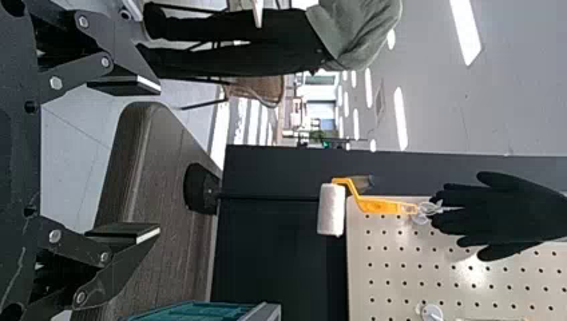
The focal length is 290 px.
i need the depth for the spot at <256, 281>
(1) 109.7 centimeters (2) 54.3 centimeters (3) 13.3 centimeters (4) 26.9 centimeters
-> (2) 54.3 centimeters
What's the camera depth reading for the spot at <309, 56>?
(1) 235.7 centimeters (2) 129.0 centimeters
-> (2) 129.0 centimeters
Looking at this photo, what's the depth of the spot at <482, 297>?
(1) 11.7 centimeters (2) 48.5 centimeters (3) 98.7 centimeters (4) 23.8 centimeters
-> (2) 48.5 centimeters
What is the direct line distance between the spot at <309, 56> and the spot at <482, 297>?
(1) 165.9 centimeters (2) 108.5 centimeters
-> (2) 108.5 centimeters
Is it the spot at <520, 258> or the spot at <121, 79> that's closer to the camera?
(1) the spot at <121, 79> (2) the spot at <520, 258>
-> (1) the spot at <121, 79>
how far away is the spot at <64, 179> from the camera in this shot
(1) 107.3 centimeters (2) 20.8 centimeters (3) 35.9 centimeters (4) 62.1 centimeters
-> (1) 107.3 centimeters
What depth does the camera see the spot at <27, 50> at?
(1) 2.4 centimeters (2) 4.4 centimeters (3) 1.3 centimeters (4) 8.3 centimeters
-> (4) 8.3 centimeters
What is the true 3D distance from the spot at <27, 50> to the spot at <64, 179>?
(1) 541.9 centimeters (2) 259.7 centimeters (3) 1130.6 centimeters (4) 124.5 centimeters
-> (4) 124.5 centimeters
